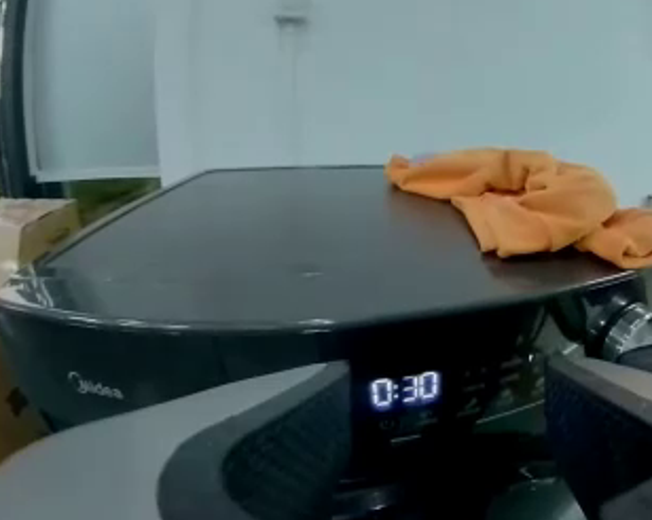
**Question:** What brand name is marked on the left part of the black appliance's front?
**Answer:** Midea

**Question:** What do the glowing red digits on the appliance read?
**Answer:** The digits are white, and read 0:30.

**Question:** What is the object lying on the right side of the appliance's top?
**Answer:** It is a crumpled orange cloth.

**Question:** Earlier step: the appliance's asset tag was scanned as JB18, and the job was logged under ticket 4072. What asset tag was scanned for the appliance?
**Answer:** The scanned asset tag was JB18.

**Question:** From where the camera stands, is pixel (595, 127) or the lit display located at (401, 394) closer?
**Answer:** the lit display located at (401, 394)

